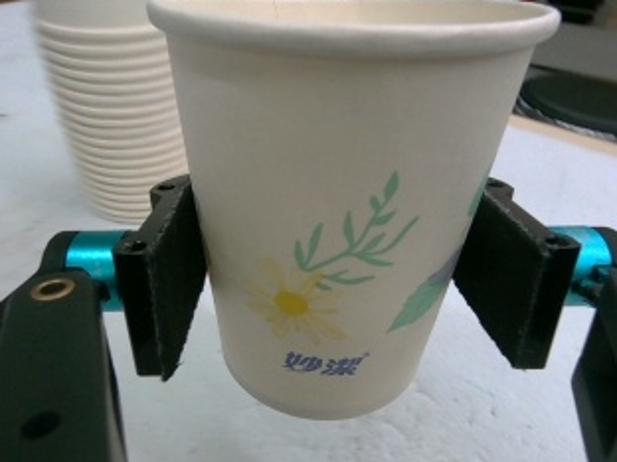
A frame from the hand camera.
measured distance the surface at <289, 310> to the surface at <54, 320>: 39 millimeters
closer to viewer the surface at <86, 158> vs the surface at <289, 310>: The surface at <289, 310>
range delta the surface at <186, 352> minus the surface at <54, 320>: 114 millimeters
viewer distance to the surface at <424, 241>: 75 millimeters
